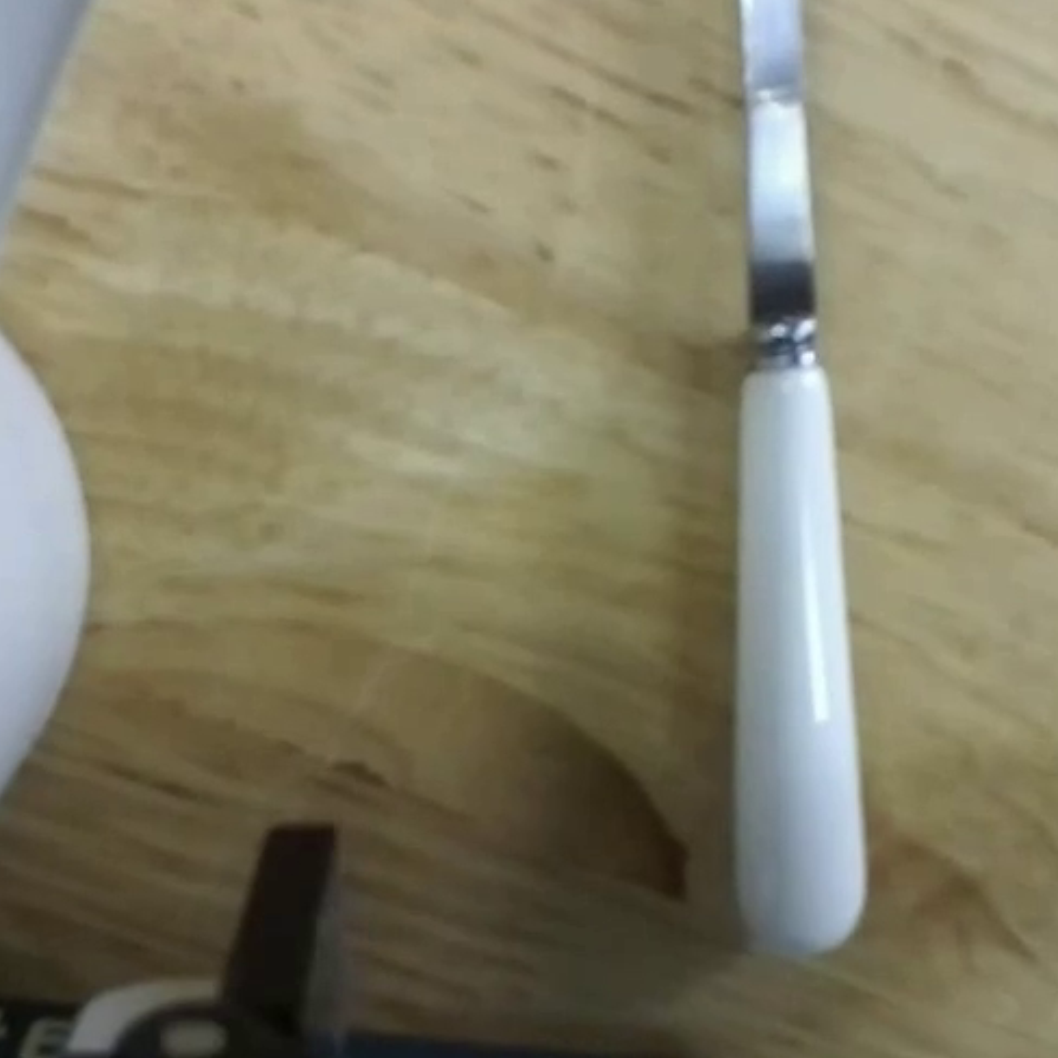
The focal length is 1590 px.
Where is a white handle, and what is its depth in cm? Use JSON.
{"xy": [794, 718], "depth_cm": 16.3}
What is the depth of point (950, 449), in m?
0.162
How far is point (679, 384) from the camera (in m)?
0.160
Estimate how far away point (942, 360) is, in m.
0.160
